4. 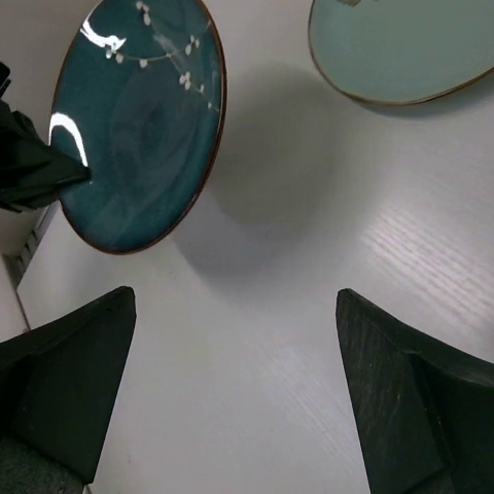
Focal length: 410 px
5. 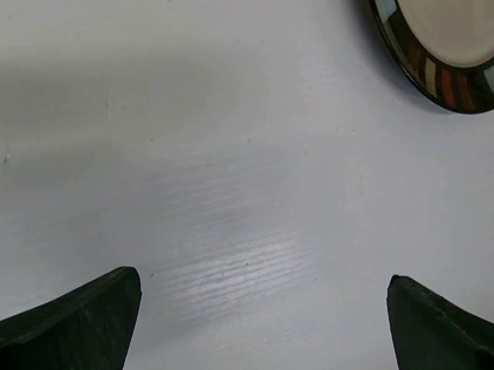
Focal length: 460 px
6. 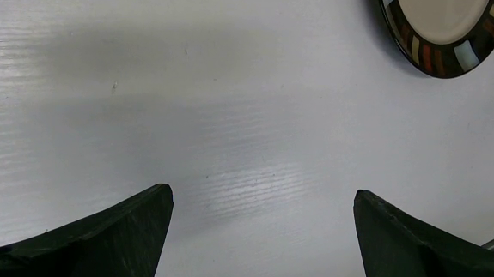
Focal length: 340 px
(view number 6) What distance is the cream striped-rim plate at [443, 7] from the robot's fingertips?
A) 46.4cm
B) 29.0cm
B
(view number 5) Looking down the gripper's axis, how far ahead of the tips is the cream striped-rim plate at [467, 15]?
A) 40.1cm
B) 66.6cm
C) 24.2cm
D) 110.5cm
C
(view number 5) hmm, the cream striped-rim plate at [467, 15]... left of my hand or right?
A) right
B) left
A
